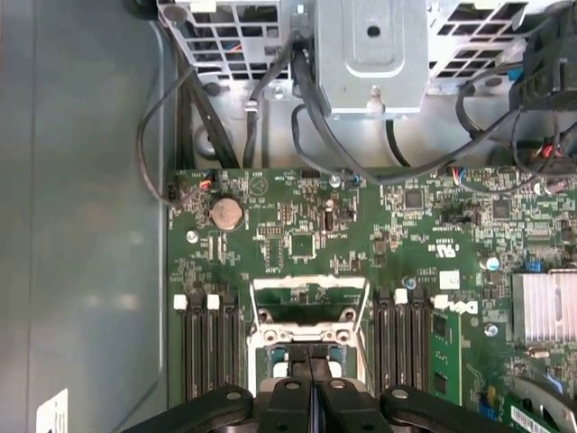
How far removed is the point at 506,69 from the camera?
222mm

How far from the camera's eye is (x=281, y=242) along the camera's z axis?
23.5cm

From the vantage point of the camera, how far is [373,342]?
0.756 ft

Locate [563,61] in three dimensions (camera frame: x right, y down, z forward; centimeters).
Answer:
(12.7, -7.3, 16.3)

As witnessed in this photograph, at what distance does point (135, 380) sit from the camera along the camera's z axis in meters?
0.191

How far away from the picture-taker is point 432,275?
233 millimetres

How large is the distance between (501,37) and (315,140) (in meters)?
0.122

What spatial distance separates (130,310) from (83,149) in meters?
0.087

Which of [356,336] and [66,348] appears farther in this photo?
[356,336]

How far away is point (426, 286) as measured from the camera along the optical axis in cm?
23.3

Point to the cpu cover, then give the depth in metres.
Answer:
(311, 287), 0.234 metres

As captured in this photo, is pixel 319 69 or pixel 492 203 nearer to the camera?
pixel 319 69

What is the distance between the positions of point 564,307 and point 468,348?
2.51 inches

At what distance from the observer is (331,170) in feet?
0.700

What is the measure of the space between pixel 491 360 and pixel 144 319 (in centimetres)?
21.9

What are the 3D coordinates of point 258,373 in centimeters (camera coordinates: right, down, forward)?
(-1.8, 9.8, 22.9)

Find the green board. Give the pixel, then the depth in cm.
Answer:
(297, 226), 23.5 cm

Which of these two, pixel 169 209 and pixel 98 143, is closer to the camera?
pixel 98 143

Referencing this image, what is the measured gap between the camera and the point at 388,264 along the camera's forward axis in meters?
0.234
